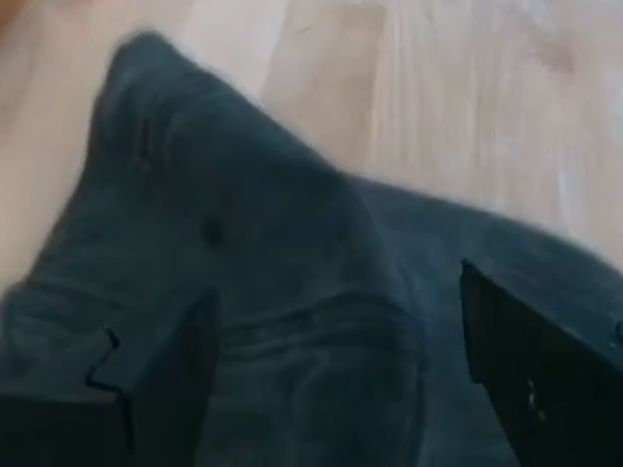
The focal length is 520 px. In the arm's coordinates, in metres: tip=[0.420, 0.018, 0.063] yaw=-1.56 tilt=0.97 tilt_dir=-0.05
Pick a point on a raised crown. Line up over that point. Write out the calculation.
Raised crown: pixel (301, 259)
Spot straight below the gripper: (308, 352)
Gap right in the picture ≈ -0.002 m
Gap up in the picture ≈ 0.029 m
Picture right, in the arm's axes = (cos(yaw), sin(yaw)) = (cos(-1.56), sin(-1.56)) = (0.011, -1.000)
Picture up, in the arm's axes = (-sin(yaw), cos(yaw)) = (1.000, 0.011)
Move = gap right * picture right + gap up * picture up = -0.002 * (0.011, -1.000) + 0.029 * (1.000, 0.011) = (0.029, 0.002) m
Target = tip + move = (0.420, 0.018) + (0.029, 0.002) = (0.449, 0.020) m
Distance to move = sqrt(0.029^2 + 0.002^2) = 0.029 m
Lined up already (within 0.02 m)? 0.029 >= 0.02, so no
